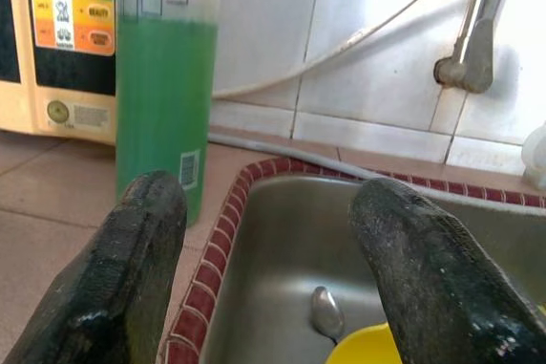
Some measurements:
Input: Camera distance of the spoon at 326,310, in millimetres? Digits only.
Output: 407
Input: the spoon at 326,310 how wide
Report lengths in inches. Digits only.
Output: 1.4
